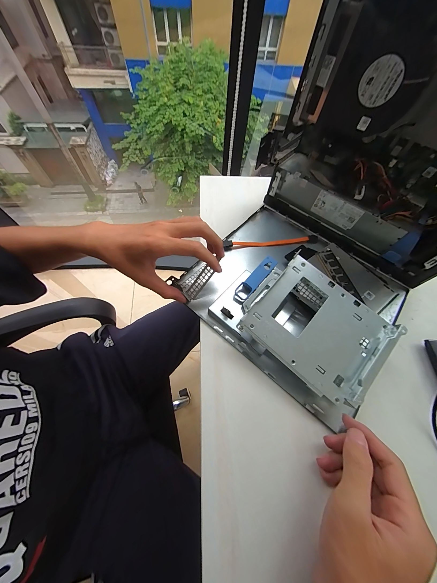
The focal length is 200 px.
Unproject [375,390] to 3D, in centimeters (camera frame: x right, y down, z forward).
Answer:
(20.7, 13.0, 26.1)

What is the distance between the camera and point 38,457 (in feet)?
0.877

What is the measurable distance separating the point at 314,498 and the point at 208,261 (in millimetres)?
272

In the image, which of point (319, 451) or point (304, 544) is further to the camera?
point (319, 451)

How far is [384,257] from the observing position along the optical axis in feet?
1.100

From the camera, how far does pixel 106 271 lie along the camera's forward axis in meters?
1.202

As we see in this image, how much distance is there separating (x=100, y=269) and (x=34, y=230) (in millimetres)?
1022

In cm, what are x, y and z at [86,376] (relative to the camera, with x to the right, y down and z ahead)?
(-27.1, 17.4, 40.4)

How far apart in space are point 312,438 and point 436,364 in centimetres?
20.7

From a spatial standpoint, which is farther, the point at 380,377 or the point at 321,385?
the point at 380,377

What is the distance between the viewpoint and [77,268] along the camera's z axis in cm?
117.7

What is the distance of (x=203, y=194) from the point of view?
1.413 ft

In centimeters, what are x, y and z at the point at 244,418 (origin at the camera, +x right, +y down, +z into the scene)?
(3.2, 15.5, 24.0)

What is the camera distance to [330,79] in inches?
10.02

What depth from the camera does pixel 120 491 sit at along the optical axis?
1.204 ft

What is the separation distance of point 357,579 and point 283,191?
1.620 feet

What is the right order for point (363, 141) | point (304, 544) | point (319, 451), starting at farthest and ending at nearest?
point (363, 141)
point (319, 451)
point (304, 544)

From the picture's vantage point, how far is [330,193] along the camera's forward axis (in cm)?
33.6

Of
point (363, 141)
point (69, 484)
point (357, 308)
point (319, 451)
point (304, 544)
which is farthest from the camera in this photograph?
point (363, 141)

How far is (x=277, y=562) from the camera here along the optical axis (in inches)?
6.87

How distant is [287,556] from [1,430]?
1.034 feet

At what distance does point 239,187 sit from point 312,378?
15.68 inches

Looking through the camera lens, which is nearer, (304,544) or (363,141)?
(304,544)
